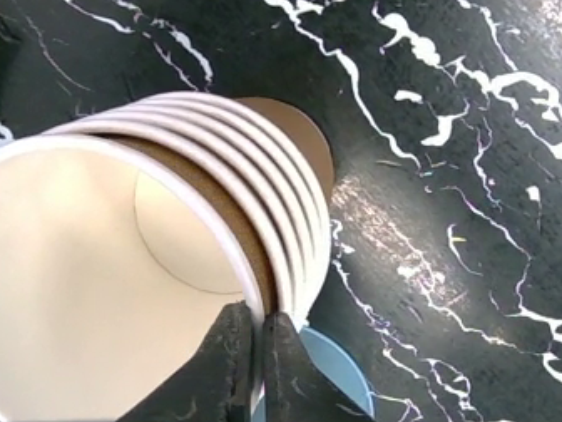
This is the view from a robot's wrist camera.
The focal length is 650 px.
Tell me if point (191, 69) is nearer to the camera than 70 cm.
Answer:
Yes.
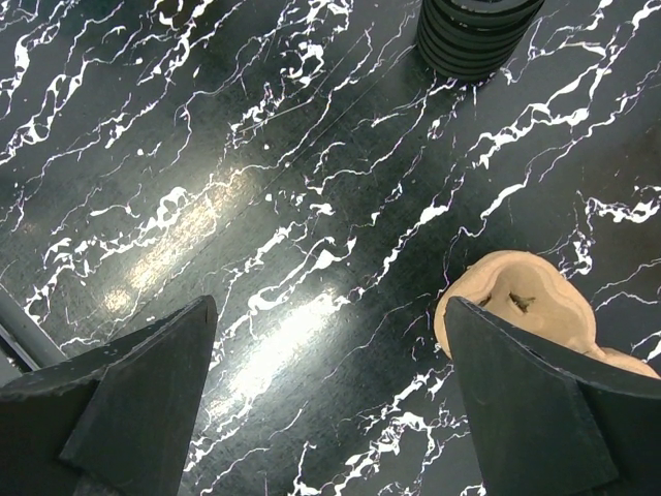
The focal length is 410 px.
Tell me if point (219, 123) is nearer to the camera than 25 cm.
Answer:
No.
